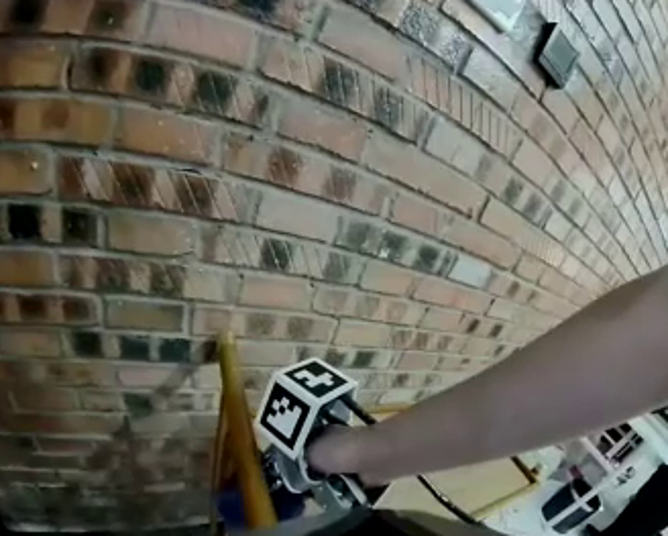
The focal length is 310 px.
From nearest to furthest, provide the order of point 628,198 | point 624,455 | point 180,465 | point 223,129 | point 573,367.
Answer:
point 573,367 < point 223,129 < point 180,465 < point 628,198 < point 624,455

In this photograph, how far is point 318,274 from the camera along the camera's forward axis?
49.3 centimetres

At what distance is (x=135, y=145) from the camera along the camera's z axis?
0.34 meters

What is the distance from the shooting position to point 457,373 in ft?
2.54

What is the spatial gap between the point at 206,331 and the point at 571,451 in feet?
6.01

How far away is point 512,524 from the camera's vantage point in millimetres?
1004

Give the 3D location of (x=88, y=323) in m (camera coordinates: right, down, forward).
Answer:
(-0.357, 0.058, 0.388)

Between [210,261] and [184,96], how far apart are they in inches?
8.13

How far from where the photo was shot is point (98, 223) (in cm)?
35.1

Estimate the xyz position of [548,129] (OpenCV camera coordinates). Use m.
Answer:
(0.383, -0.282, 0.505)

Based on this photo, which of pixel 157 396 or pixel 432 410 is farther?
pixel 157 396

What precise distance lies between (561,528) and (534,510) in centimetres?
19.1

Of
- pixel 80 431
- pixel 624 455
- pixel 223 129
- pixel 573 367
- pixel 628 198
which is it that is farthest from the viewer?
pixel 624 455

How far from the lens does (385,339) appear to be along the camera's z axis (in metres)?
0.61

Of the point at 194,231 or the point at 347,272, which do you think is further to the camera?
the point at 347,272

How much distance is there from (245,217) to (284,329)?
0.20 m

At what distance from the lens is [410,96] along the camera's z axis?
0.41m

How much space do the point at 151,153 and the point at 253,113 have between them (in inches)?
4.91

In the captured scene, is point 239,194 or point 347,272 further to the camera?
point 347,272

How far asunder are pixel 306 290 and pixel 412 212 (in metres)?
0.21

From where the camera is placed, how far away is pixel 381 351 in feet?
2.05

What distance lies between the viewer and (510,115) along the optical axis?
47.1 centimetres

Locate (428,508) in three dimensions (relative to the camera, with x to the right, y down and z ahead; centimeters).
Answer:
(15.8, 39.9, 39.6)
